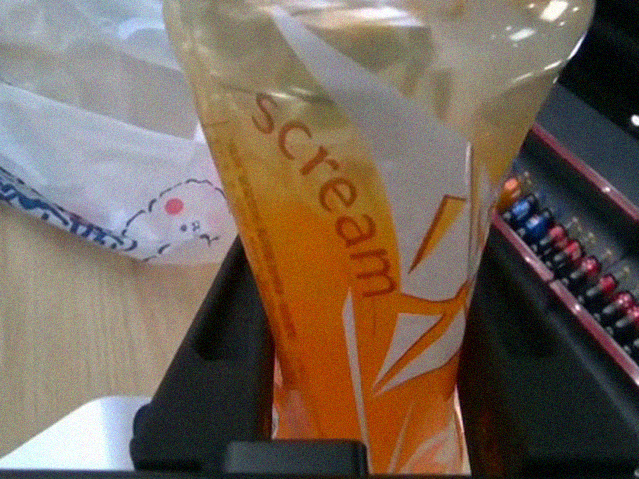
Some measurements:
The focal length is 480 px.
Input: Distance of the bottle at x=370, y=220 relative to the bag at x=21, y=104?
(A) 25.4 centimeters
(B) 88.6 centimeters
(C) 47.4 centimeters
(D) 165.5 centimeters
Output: A
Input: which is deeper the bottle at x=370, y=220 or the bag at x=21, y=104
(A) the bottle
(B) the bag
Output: B
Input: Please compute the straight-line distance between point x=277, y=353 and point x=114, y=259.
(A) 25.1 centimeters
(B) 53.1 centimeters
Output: A
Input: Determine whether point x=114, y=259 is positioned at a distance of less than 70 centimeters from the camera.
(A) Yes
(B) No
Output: A
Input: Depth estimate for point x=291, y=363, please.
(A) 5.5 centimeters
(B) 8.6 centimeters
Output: B
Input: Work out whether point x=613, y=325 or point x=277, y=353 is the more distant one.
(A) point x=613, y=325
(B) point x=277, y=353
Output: A
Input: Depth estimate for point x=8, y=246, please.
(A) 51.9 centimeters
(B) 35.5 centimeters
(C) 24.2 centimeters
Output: C
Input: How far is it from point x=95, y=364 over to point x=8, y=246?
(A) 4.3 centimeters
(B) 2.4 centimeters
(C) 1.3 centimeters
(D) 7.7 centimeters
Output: D
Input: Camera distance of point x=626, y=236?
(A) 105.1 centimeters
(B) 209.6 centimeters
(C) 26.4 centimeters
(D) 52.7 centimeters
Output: B
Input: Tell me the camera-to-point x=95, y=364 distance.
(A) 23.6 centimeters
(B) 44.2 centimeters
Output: A
